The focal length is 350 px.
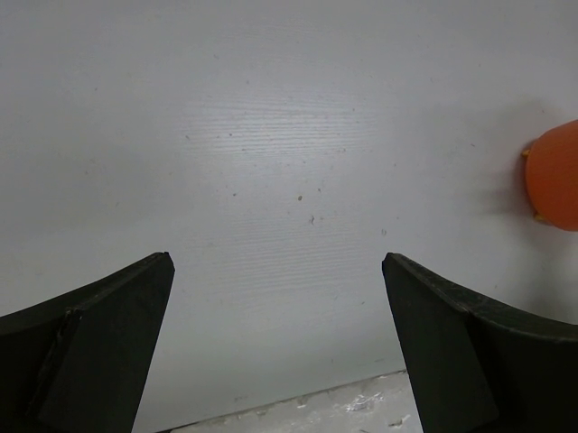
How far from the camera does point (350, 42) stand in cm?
41.7

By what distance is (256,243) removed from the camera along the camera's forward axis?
363 mm

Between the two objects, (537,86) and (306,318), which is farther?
(537,86)

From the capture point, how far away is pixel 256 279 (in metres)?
0.36

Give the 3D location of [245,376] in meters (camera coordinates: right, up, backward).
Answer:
(-0.046, -0.154, -0.349)

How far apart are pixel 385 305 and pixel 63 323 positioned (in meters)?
0.37

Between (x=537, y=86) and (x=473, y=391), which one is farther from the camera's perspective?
(x=537, y=86)

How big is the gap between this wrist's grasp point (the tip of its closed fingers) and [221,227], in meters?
0.21

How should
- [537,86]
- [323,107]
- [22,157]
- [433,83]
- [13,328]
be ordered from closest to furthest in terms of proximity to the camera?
[13,328], [22,157], [323,107], [433,83], [537,86]

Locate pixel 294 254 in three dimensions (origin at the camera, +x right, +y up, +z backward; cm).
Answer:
(0.4, -3.5, -37.5)

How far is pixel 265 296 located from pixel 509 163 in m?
0.38

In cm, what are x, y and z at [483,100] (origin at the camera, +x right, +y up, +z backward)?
(25.9, 16.4, -47.2)

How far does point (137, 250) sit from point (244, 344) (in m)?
0.14

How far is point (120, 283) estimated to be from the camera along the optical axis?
10.6 cm

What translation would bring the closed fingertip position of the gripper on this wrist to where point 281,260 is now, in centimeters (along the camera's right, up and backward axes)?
(-0.5, -2.4, -22.0)

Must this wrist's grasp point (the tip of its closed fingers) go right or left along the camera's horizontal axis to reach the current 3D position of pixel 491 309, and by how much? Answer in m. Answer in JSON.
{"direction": "right", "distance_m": 0.055}

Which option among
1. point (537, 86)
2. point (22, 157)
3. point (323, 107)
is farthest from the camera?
point (537, 86)

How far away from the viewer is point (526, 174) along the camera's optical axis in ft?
1.53

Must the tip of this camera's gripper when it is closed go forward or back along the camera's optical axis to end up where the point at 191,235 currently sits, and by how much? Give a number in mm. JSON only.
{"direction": "forward", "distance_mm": 195}

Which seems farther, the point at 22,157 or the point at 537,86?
the point at 537,86

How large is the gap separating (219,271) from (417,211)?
0.24 metres

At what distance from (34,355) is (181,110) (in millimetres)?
318

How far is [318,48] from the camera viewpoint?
1.323ft

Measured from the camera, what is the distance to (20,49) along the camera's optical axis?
312 mm

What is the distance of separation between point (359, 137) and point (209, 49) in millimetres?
189

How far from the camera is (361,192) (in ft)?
1.33

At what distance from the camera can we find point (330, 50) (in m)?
0.41
